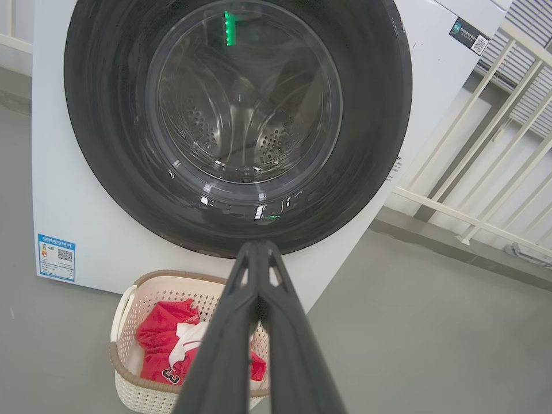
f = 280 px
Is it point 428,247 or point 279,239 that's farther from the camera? Point 428,247.
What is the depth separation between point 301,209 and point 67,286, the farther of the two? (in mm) 81 mm.
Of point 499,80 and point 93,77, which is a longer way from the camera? Point 499,80.
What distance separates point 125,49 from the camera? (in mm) 370 mm.
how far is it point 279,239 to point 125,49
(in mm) 371 mm.
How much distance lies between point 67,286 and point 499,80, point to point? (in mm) 2012 mm.
